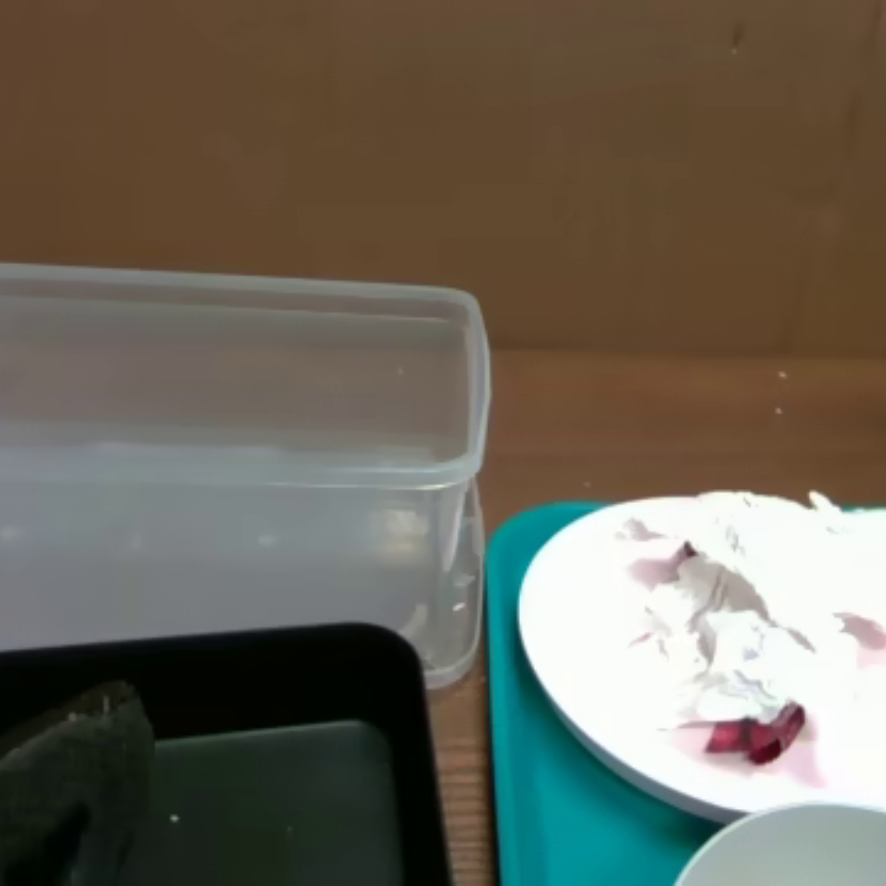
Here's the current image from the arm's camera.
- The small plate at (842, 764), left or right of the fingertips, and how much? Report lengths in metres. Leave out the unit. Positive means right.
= 0.114
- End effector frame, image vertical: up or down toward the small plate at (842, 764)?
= down
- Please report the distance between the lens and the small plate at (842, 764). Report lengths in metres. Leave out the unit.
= 0.295
